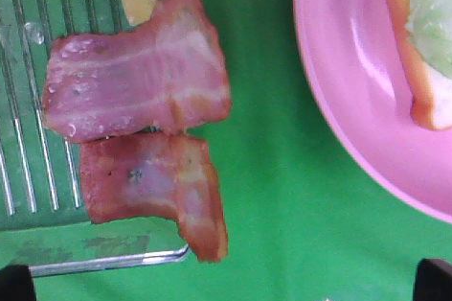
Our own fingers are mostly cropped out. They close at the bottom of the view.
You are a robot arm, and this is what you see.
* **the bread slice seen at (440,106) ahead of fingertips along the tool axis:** 10.6 cm
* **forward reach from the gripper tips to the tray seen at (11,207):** 11.6 cm
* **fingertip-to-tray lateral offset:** 10.4 cm to the left
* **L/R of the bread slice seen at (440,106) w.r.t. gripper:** right
